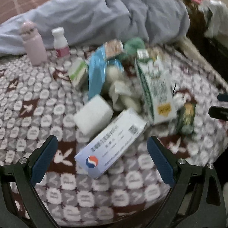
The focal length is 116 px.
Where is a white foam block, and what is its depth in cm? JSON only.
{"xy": [93, 113], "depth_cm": 17.3}
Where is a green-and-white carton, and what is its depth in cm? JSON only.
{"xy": [156, 89], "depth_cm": 17.7}
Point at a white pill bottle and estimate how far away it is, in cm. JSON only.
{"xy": [60, 42], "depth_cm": 31.2}
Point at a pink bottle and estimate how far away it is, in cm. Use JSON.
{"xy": [34, 44], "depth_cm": 28.2}
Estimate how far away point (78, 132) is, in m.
0.194
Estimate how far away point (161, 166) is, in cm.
7.6
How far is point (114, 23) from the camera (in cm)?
29.1
